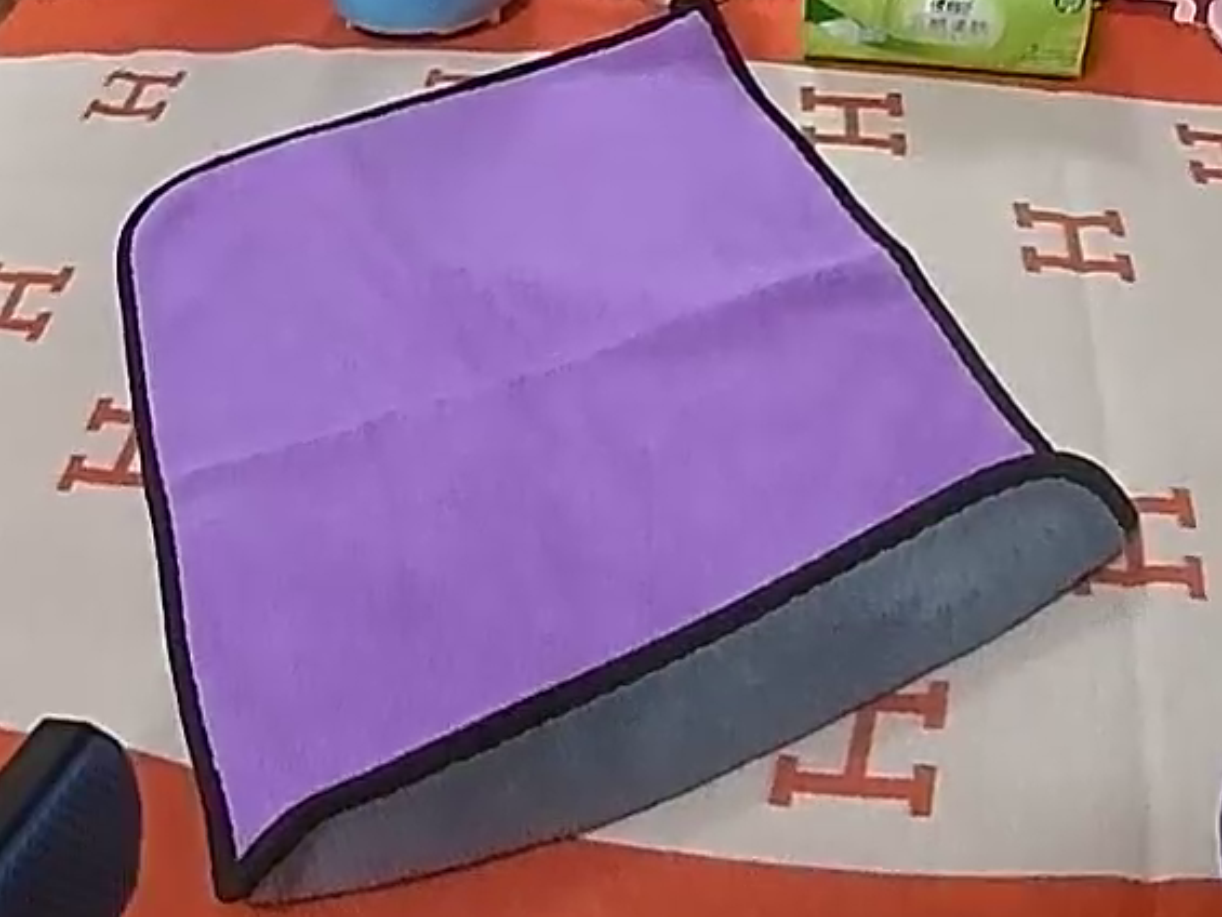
[request] Of two statements, 'the grey underside is left of the centre' and 'the grey underside is right of the centre', which is true, the first or the second? Answer in JSON.
[reply] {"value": "the second"}
[request] Say the grey underside is blown rightward. Does it drift toward the middle or the edge of the image? Answer in JSON.
[reply] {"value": "the edge"}
